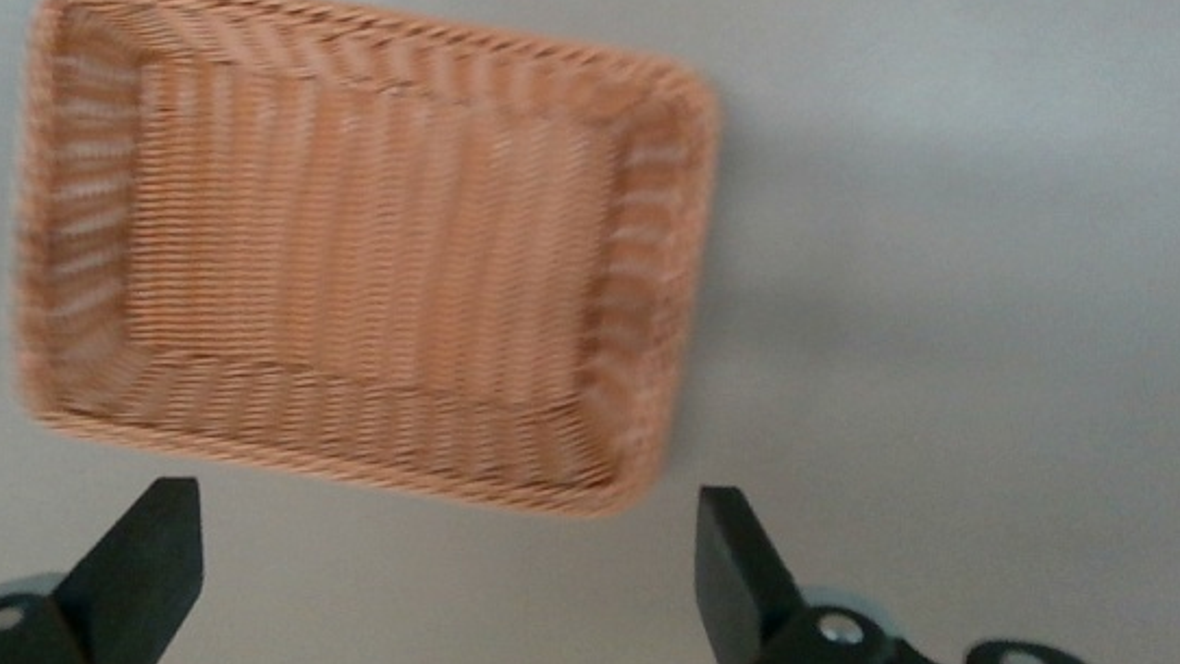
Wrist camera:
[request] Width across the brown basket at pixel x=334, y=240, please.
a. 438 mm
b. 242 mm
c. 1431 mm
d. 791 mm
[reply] b
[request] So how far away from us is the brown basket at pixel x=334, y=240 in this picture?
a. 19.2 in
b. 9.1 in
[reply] a
